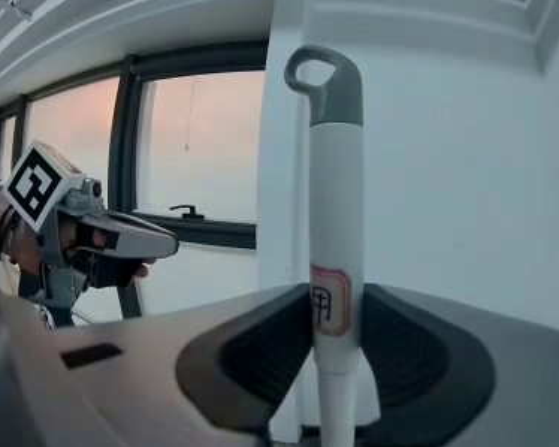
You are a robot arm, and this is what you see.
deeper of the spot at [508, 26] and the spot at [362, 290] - The spot at [508, 26].
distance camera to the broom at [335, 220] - 9.1 centimetres.
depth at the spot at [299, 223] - 69.4 centimetres.
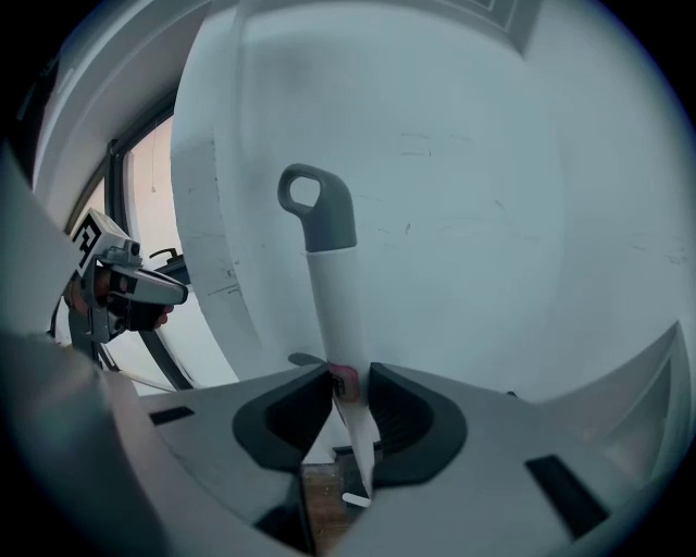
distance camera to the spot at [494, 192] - 26.5 centimetres.
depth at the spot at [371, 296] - 31.7 centimetres.
